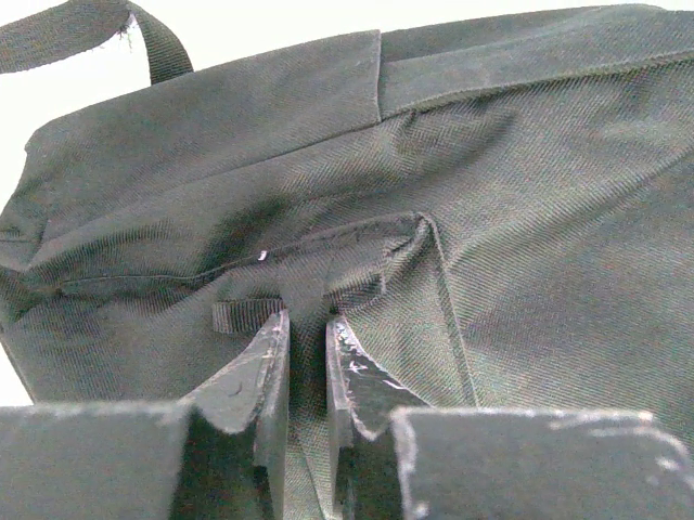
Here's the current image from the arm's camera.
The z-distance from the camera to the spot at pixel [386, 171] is 0.16m.
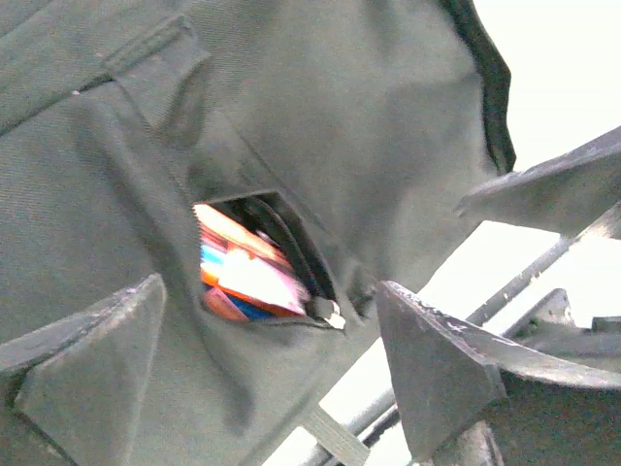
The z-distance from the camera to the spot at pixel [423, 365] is 0.10m.
